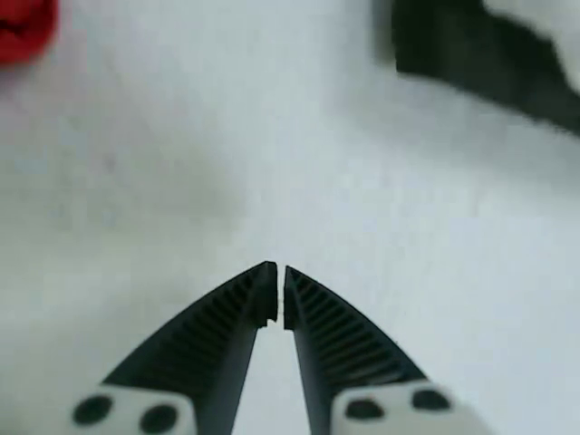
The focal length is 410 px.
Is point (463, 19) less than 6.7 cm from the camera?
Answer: No
